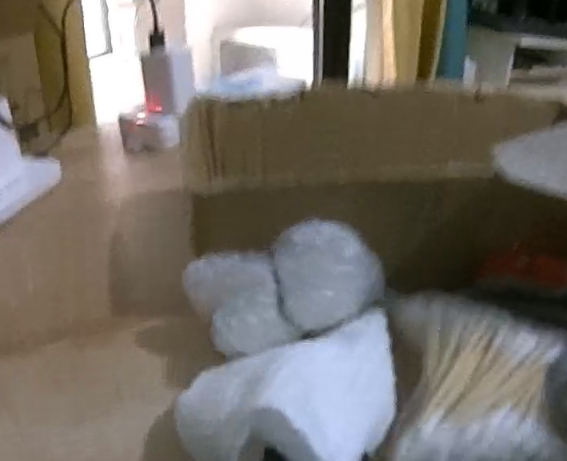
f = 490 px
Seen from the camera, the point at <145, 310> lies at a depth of 22.8 cm.
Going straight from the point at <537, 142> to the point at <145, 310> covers 18.3 cm.
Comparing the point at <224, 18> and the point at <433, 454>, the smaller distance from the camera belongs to the point at <433, 454>.
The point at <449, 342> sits 16.4 cm from the camera.
